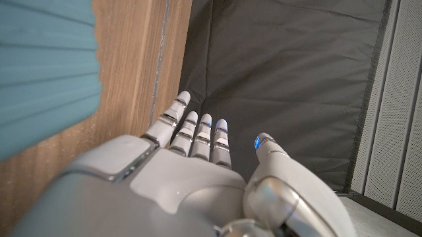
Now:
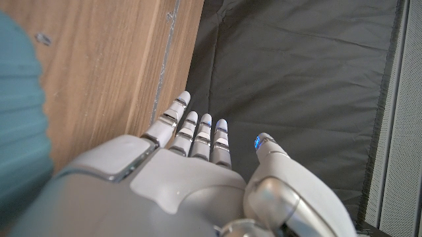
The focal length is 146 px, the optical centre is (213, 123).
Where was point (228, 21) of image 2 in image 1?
out of view
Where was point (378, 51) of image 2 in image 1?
[371, 23]
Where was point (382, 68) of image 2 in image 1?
[373, 41]
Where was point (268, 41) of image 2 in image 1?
[263, 14]
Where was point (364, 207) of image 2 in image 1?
[352, 172]
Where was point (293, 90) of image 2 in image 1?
[288, 65]
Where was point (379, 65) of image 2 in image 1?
[371, 37]
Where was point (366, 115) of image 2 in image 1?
[356, 88]
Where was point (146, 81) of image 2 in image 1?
[148, 50]
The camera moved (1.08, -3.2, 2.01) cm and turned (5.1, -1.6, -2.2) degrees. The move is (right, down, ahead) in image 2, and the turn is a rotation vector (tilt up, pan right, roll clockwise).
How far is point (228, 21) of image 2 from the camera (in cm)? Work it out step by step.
Match in image 1: out of view, so can't triangulate
Depth ≈ 58.2 cm
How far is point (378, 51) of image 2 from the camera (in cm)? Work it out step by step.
Match in image 1: (371, 23)
Lens distortion: small, but non-square pixels can throw off triangulation
Depth ≈ 62.5 cm
